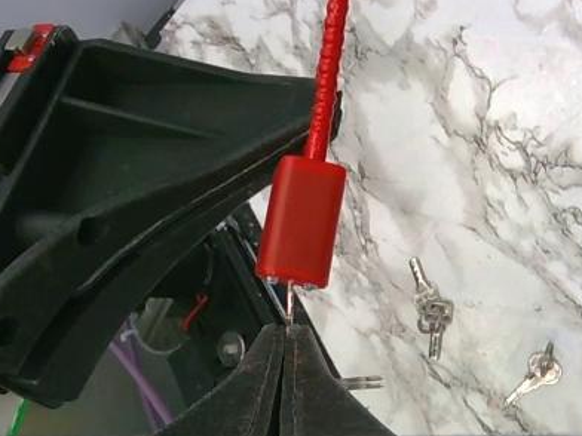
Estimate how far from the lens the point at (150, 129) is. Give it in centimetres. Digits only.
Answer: 17.4
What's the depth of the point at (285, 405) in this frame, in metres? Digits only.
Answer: 0.090
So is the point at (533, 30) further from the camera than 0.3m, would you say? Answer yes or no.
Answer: Yes.
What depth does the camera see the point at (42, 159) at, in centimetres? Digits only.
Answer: 16.6
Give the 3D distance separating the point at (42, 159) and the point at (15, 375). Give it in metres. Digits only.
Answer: 0.060
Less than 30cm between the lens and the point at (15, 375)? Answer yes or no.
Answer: Yes.
